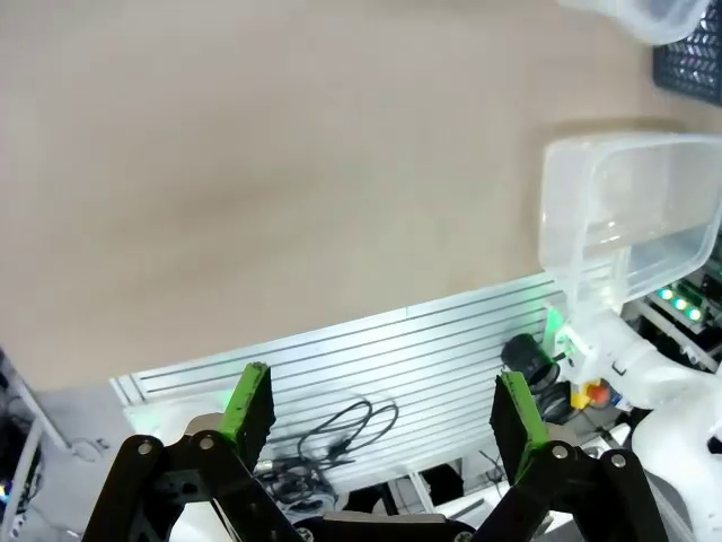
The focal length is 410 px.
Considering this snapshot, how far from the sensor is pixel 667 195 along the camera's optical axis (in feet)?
1.736

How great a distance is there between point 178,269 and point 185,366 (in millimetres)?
291

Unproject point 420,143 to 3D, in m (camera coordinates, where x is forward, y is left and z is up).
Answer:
(0.397, -0.060, 0.135)

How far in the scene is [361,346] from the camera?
69.1cm

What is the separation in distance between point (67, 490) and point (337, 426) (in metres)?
2.005

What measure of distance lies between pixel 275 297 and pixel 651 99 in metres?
0.574

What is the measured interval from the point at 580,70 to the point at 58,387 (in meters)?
0.765

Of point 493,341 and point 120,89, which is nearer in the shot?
point 120,89

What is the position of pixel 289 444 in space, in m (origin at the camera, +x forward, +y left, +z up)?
(0.753, 0.142, -0.329)

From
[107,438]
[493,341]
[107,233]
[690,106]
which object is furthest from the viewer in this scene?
[107,438]

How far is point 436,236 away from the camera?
45.4 cm

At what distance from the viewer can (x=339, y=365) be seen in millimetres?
696

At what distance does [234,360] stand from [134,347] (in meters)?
0.229

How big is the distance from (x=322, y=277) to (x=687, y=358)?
1.993 meters

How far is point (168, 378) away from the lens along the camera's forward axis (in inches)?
24.49

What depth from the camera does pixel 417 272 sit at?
47.1cm

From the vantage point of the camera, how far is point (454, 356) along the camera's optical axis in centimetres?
76.0

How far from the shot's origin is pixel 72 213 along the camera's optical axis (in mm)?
334

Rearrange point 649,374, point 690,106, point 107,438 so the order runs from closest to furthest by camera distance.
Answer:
point 690,106 → point 649,374 → point 107,438

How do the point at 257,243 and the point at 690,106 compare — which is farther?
the point at 690,106

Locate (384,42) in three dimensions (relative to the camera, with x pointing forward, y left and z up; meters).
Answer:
(0.339, -0.021, 0.219)

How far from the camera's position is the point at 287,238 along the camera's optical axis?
410 mm
